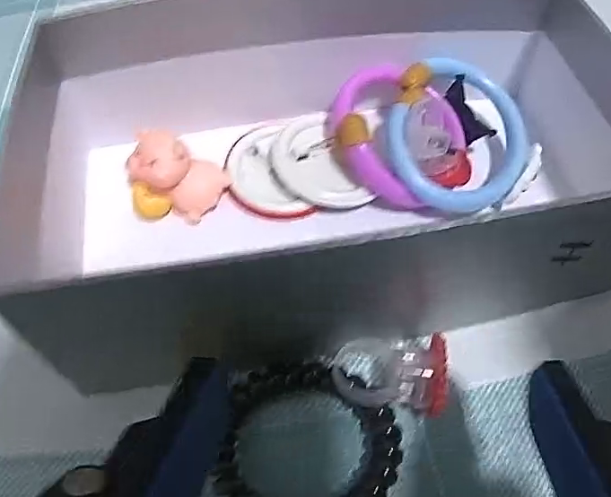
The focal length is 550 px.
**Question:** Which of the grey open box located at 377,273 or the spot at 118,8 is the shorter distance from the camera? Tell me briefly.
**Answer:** I'd say the grey open box located at 377,273.

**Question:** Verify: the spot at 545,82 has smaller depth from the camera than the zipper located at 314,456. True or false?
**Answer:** No zipper in view, so I can't say.

